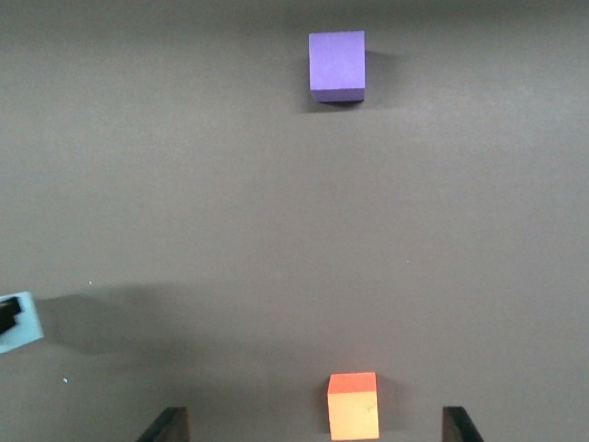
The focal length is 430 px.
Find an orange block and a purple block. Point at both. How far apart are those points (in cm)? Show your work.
Orange block: at (353, 405), depth ~ 53.0 cm
Purple block: at (337, 64), depth ~ 47.5 cm
Offset across the image ~ 39.5 cm
Depth offset = 53.0 - 47.5 = 5.5 cm
Total distance = sqrt(offset across the image**2 + depth offset**2) = sqrt(39.5**2 + 5.5**2) = 39.9 cm
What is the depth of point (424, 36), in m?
0.52
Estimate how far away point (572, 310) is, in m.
0.56
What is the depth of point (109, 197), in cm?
57.0
